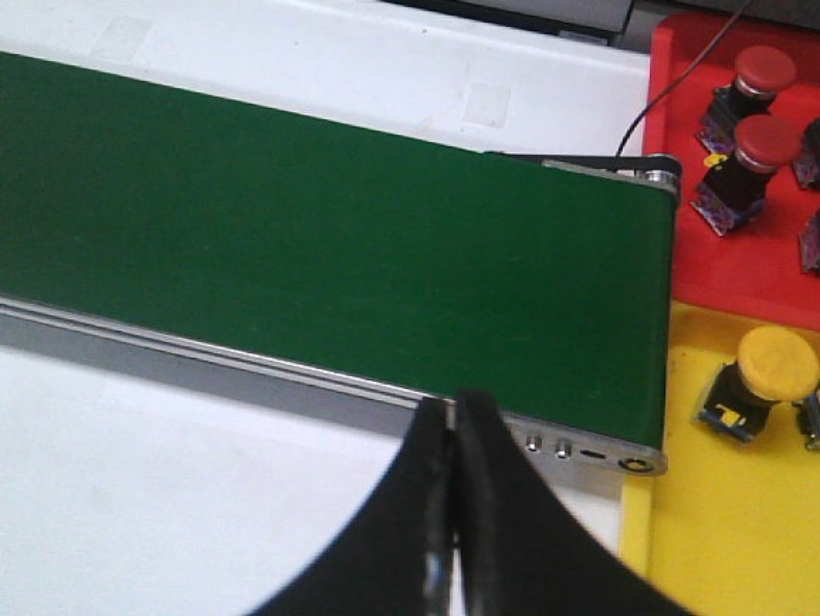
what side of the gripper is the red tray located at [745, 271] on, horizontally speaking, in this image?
right
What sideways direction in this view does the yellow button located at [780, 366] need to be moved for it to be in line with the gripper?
left
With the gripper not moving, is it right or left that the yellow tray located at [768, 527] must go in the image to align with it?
left
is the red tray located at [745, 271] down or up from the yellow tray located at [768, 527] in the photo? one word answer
up
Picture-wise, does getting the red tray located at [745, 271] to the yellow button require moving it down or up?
down
